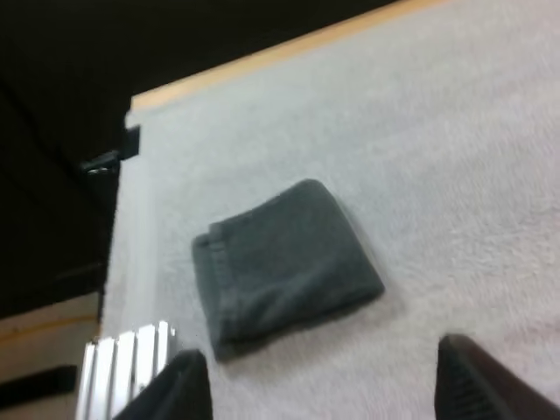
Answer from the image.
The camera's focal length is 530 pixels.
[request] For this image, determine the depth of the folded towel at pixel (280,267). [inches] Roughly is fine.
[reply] about 17 inches
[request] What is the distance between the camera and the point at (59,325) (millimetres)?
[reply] about 1486 millimetres
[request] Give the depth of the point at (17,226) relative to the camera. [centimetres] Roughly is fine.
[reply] about 123 centimetres
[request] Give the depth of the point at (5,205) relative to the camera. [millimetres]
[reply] about 1179 millimetres
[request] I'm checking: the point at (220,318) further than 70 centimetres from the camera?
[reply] nope
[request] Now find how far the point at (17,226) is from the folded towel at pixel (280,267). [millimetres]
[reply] about 1011 millimetres
